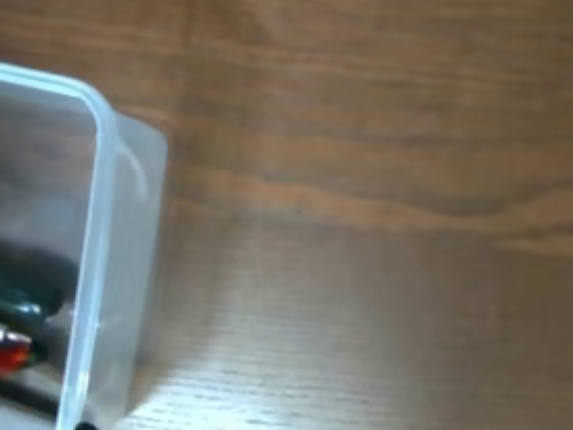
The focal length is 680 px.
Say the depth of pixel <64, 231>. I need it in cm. 39 centimeters
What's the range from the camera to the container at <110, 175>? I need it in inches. 11 inches
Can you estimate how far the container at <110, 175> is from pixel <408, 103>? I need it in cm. 16 centimeters
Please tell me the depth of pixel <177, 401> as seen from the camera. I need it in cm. 38 centimeters
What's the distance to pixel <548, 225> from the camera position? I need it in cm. 34 centimeters
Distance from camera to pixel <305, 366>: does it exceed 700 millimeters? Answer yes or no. No
